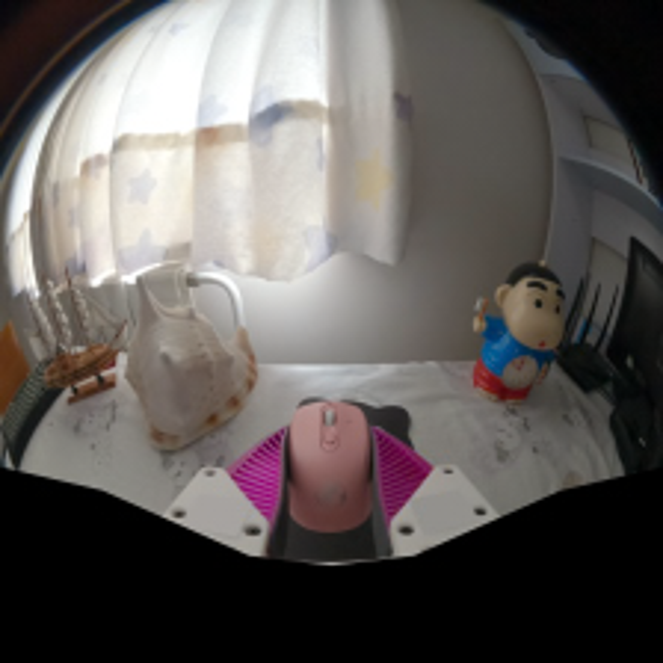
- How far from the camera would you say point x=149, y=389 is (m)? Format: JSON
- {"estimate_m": 0.237}
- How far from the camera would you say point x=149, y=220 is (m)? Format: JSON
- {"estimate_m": 0.446}
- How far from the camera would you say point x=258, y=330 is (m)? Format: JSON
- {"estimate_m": 0.653}
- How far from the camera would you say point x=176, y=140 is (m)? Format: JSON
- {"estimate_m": 0.383}
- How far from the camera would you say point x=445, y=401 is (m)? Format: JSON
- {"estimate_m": 0.358}
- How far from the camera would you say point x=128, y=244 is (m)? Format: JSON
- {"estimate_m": 0.426}
